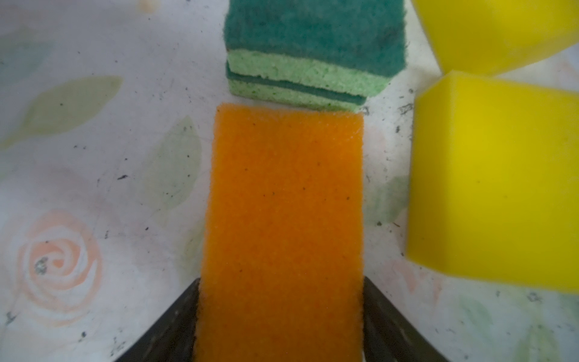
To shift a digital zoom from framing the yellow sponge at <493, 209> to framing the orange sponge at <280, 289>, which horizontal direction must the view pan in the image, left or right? left
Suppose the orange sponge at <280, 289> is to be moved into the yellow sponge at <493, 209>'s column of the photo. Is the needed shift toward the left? no
